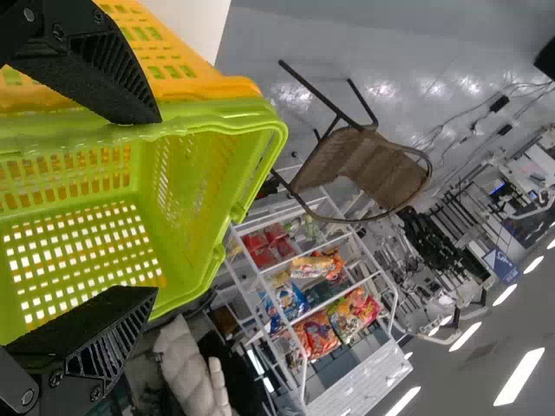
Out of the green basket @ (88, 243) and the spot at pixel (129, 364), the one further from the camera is the spot at pixel (129, 364).
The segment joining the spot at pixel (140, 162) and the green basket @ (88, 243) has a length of 13.5 centimetres.
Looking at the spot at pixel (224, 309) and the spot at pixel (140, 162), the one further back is the spot at pixel (224, 309).
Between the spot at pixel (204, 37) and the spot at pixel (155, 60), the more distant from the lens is the spot at pixel (204, 37).
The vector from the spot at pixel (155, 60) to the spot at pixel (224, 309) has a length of 409.5 centimetres.
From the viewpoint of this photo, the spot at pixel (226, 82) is 24.3 centimetres away.
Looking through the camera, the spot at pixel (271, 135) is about 28.6 centimetres away.
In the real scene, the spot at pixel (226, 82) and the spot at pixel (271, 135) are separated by 6.1 centimetres, point to point.
